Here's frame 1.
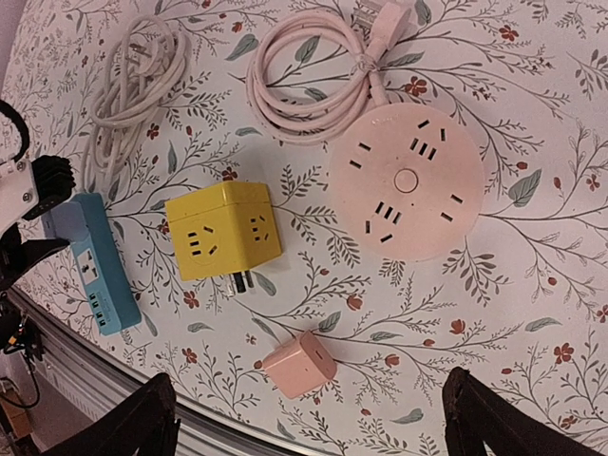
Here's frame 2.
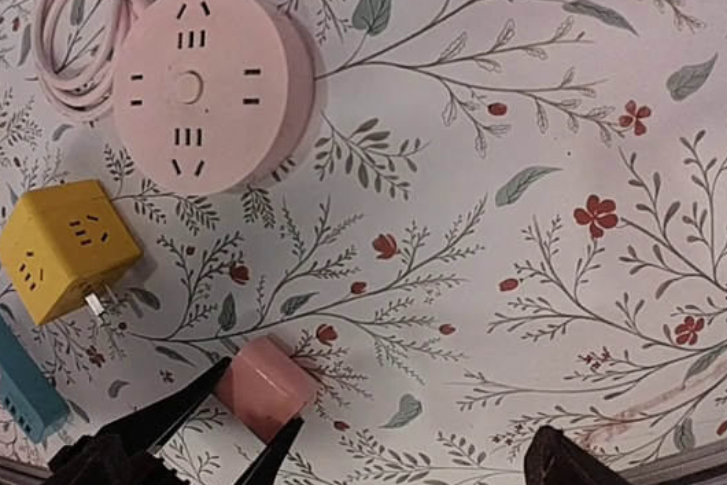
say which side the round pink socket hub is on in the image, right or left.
Left
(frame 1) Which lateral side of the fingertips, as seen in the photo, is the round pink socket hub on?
Right
